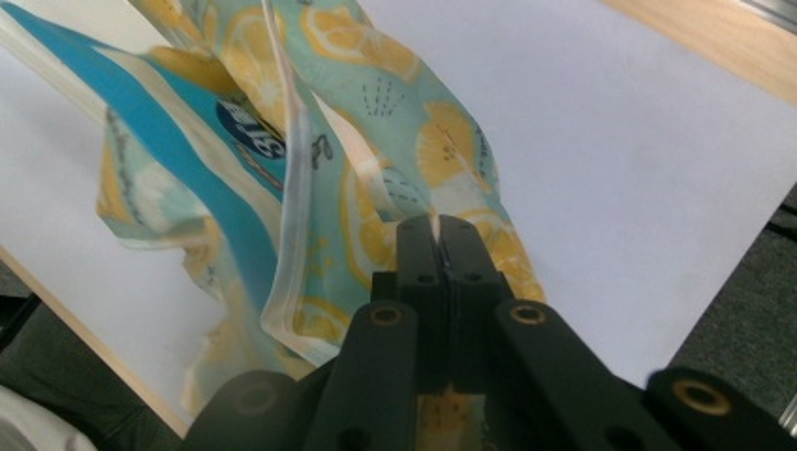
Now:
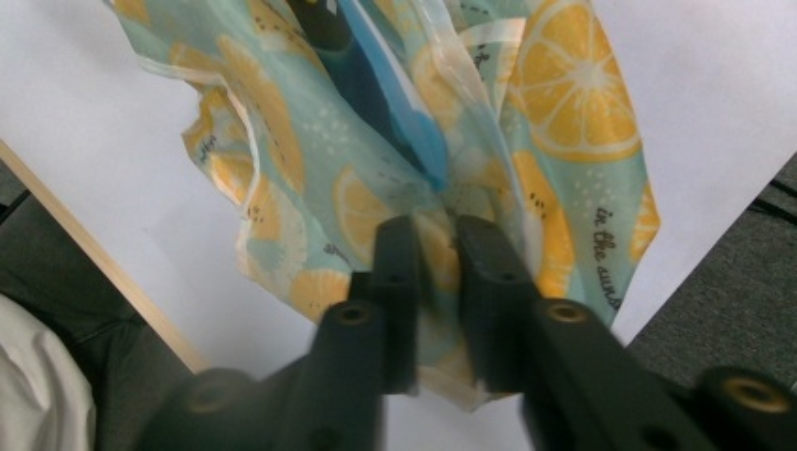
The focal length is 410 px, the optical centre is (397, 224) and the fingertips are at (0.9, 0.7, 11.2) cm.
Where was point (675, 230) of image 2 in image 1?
[655, 319]
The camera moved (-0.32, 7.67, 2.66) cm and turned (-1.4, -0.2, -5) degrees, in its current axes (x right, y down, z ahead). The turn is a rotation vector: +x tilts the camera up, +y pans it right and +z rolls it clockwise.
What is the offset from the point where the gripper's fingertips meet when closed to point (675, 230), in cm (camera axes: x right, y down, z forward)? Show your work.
In image 1: (655, 319)
Lens distortion: small
Corrected for the turn = (655, 319) rotated by (1.4, 0.2, 5) degrees = (647, 331)
Disparity in y = 331 - 230 = 101 px
Pixels from centre = 331 - 224 = 107 px
Depth = (focal length * move down - pixels from centre * move ahead) / disparity = (410 * 7.67 - 107 * 2.66) / 101 = (3144.7 - 284.62) / 101 = 2860.08 / 101 = 28.3 cm
Right of the camera: about 19.4 cm
Down from the camera: about 0.4 cm
Offset = (right, down, depth) - fingertips = (19.4, 0.4, 28.3) - (0.9, 0.7, 11.2) = (18.5, -0.3, 17.1) cm
Between the fingers? no
